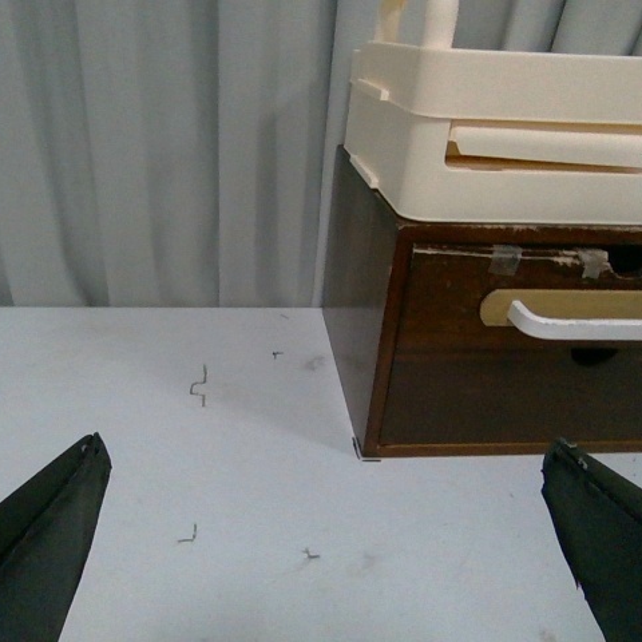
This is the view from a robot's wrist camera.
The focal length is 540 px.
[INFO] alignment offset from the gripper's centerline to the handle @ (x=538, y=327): Right: 178 millimetres, down: 111 millimetres.
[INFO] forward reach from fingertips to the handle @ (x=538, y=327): 237 millimetres.
